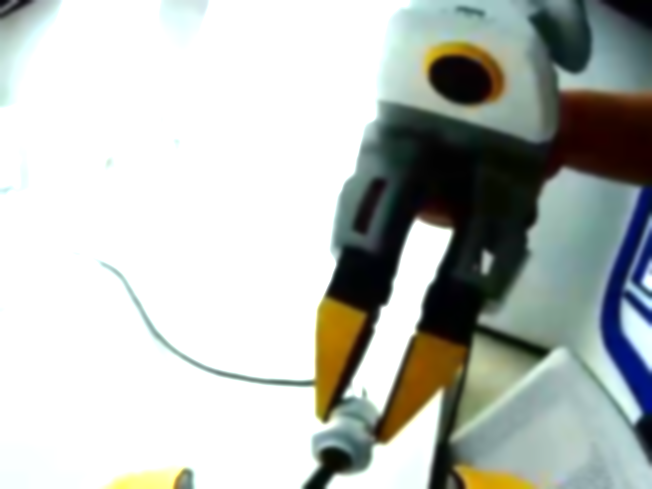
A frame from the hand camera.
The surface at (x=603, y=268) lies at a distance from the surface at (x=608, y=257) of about 0.08 metres.
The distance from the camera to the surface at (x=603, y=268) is 1.95 metres.
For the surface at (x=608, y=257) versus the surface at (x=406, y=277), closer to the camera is the surface at (x=406, y=277).
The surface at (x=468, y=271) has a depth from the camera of 0.14 metres.
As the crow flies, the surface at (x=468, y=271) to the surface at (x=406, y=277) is 0.71 metres.
